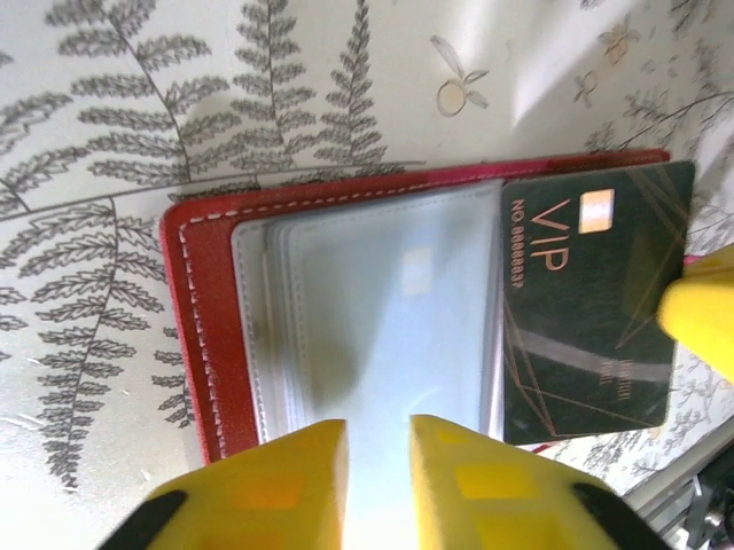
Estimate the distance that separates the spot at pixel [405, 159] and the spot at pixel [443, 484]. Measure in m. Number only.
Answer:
0.069
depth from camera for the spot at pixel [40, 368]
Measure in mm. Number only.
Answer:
76
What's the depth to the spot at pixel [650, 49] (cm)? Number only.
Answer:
13.9
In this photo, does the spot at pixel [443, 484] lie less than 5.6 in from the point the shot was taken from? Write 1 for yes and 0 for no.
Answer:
1
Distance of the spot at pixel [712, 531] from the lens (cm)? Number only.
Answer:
33.2
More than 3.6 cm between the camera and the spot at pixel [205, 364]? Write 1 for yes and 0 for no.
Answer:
1
